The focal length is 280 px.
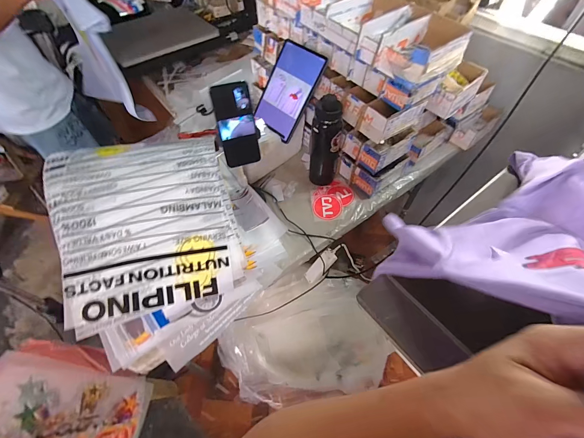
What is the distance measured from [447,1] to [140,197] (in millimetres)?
916

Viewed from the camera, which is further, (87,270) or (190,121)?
(190,121)

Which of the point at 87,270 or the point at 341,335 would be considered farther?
the point at 341,335

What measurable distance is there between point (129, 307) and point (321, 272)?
0.52 meters

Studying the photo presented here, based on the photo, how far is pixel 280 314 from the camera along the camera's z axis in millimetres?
1075

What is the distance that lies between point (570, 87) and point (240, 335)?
1.27m

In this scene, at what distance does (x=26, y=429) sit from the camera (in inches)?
27.42

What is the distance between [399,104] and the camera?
27.17 inches

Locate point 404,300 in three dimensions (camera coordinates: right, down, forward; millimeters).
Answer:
(225, 163, 564)

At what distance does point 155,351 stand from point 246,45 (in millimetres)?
1500

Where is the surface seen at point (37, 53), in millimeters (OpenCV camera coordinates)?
(-982, -638, 1093)

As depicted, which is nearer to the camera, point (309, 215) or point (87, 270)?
point (87, 270)

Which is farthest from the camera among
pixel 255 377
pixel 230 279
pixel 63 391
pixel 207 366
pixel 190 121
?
pixel 207 366

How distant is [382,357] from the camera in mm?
1059

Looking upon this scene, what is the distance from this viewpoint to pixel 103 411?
2.569 ft

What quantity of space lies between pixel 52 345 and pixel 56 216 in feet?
1.91

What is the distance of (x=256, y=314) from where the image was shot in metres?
1.05

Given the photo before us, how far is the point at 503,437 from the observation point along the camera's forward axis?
0.516 ft

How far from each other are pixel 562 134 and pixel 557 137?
13mm

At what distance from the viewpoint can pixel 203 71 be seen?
4.570 feet

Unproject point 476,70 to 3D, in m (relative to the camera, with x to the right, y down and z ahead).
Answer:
(0.533, -0.431, 0.819)

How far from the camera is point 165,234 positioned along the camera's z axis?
512 mm

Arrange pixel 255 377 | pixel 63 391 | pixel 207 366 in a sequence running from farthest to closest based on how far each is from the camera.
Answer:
1. pixel 207 366
2. pixel 255 377
3. pixel 63 391
